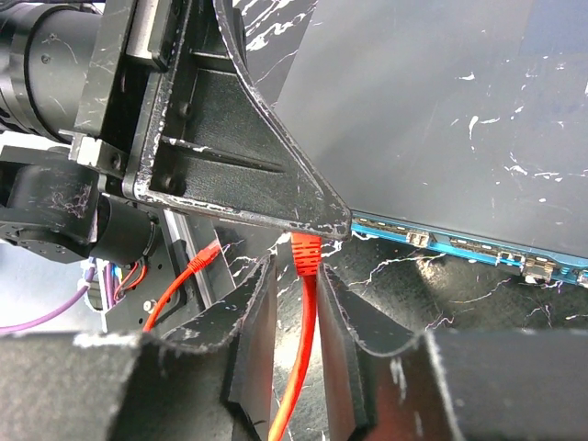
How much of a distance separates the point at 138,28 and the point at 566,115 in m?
0.222

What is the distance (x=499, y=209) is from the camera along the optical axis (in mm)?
202

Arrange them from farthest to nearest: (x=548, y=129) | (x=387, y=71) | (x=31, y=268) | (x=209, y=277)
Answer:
(x=31, y=268) > (x=209, y=277) > (x=387, y=71) > (x=548, y=129)

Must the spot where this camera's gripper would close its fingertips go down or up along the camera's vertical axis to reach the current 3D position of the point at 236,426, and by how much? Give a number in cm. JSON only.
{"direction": "down", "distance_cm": 2.4}

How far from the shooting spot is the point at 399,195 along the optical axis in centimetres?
23.3

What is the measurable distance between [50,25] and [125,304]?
11.93 inches

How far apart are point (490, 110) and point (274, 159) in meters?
0.159

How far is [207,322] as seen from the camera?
84 millimetres

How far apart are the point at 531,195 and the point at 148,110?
0.196 m

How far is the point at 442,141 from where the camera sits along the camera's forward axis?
23.1 cm

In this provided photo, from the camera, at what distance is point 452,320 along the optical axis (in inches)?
9.22

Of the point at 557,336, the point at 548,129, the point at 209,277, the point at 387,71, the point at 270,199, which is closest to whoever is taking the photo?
the point at 557,336

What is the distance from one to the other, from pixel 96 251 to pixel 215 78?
267 millimetres

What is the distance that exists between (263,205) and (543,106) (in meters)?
0.182

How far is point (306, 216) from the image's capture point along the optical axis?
0.465ft

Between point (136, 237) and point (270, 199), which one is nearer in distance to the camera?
point (270, 199)

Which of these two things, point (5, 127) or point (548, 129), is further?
point (548, 129)

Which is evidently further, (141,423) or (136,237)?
(136,237)

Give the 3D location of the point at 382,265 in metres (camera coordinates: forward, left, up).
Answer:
(0.268, -0.063, -0.031)

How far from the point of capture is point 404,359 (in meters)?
0.043

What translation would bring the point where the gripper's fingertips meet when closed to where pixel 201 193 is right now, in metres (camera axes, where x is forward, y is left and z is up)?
(-0.007, 0.036, 0.032)

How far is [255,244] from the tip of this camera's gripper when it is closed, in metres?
0.186

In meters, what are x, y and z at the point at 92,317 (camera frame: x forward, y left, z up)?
(0.409, 0.236, -0.107)

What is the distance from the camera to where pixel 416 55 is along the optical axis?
262 mm

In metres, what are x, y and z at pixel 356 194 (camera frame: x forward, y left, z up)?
(0.248, -0.041, 0.021)

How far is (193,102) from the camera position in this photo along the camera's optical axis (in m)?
0.143

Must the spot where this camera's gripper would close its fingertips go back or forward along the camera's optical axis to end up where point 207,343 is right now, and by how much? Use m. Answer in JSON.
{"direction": "back", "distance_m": 0.079}
